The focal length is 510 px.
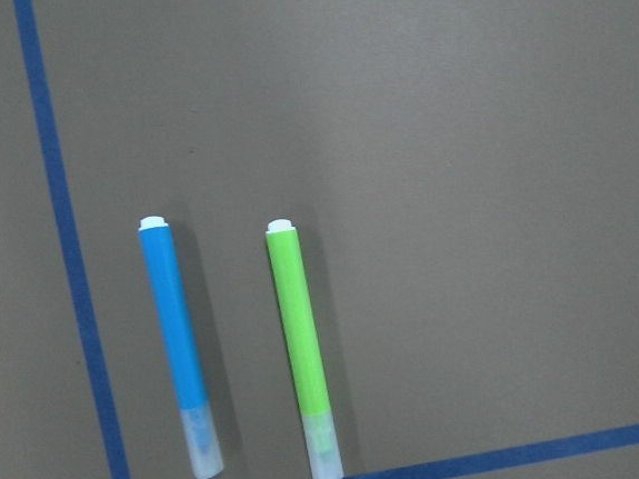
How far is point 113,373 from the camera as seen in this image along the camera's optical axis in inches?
10.49

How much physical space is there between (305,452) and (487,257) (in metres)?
0.138

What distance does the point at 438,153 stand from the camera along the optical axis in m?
0.267

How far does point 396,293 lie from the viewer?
26.5 cm

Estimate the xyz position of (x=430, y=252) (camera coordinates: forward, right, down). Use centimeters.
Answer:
(26.5, 5.7, 0.7)

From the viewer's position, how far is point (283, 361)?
265 mm

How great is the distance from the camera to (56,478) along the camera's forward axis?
0.265 metres

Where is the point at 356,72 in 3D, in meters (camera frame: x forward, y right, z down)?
(0.268, 0.019, -0.087)

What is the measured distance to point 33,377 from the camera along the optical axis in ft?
0.876

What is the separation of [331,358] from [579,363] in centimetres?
12.6

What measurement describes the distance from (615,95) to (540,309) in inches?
4.61

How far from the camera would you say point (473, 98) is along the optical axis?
26.7cm

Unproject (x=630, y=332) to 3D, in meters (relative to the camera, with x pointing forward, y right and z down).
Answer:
(0.263, 0.159, 0.048)

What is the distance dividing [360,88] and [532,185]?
10.2 centimetres

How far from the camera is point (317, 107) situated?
26.8 centimetres

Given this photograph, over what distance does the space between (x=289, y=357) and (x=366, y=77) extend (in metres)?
0.151

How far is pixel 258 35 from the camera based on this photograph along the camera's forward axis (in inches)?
10.61

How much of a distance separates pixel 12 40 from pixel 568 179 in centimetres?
30.1
